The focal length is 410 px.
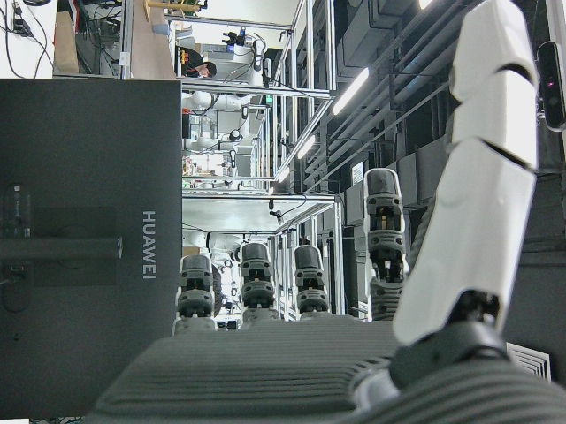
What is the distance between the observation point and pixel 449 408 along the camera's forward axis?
0.062 m

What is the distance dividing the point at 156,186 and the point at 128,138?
89 mm

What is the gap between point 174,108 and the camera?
666mm

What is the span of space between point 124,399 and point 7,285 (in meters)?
0.684

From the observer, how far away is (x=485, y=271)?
78 millimetres

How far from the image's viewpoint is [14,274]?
63.3cm

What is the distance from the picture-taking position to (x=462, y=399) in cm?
6.2

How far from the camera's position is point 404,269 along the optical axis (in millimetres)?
182

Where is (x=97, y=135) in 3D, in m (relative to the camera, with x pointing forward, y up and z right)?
(0.649, 0.125, -0.295)

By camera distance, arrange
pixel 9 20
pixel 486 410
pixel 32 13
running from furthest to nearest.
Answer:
pixel 32 13
pixel 9 20
pixel 486 410

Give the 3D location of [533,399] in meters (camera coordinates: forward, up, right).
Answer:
(0.061, -0.028, 0.037)

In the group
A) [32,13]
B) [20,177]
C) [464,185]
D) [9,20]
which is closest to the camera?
[464,185]

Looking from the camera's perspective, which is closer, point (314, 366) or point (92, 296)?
point (314, 366)

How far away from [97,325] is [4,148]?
1.017 feet

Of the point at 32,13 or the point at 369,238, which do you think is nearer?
the point at 369,238

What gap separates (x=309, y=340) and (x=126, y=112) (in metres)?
0.645

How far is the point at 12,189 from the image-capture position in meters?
0.629

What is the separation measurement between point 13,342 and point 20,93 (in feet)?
1.276

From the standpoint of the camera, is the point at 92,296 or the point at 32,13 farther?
the point at 32,13

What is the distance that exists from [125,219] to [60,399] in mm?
299

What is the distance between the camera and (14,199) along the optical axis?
628 millimetres

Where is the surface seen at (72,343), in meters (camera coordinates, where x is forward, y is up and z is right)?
(0.641, -0.202, -0.333)

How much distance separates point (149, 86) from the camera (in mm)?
664
